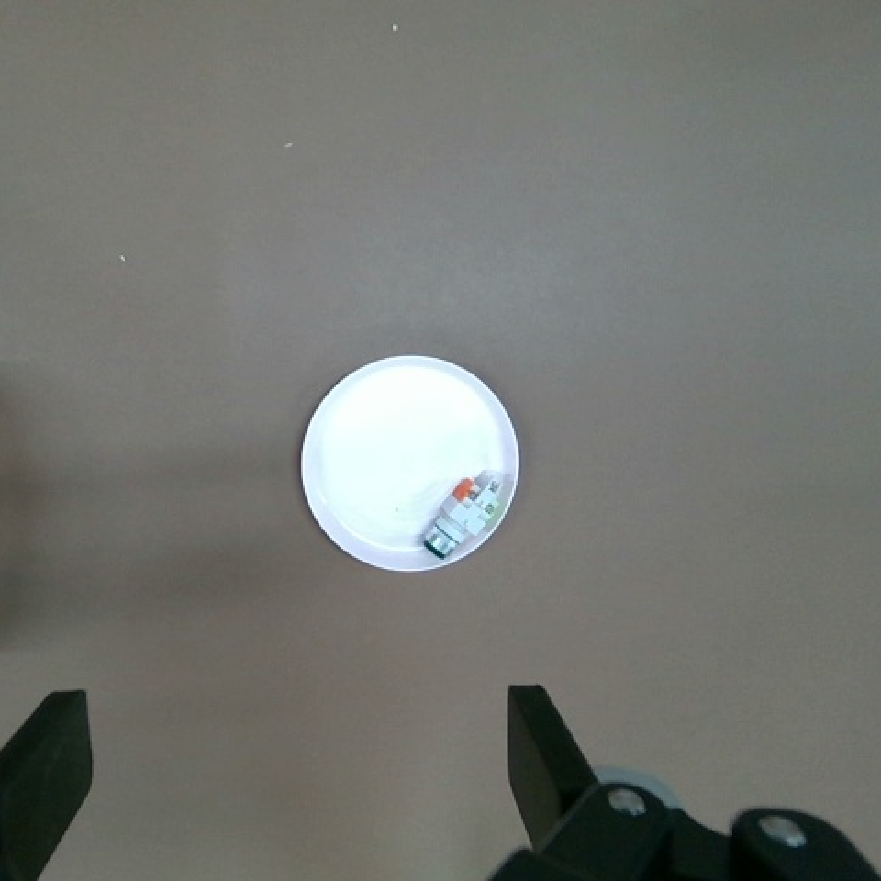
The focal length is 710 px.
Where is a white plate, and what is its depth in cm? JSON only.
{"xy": [408, 426], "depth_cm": 61.2}
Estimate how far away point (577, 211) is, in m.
0.60
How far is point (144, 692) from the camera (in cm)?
63.6
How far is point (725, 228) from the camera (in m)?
0.60
